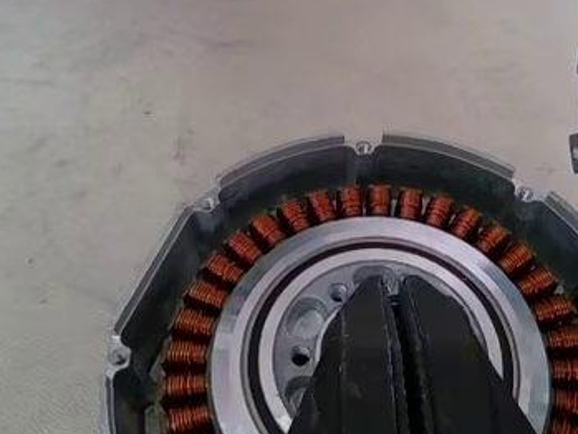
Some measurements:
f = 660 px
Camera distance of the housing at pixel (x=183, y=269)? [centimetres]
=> roughly 12.7 centimeters
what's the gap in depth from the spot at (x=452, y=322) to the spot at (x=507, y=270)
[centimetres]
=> roughly 4.1 centimeters
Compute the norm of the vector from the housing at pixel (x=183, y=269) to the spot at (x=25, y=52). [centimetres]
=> roughly 10.7 centimeters
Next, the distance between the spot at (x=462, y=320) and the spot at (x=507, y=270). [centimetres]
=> roughly 4.5 centimeters
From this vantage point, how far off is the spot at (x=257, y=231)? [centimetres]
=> roughly 13.1 centimeters
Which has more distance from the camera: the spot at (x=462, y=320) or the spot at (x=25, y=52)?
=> the spot at (x=25, y=52)
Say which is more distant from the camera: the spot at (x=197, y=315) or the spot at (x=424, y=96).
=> the spot at (x=424, y=96)
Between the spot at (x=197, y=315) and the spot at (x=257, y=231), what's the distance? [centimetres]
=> roughly 2.0 centimeters
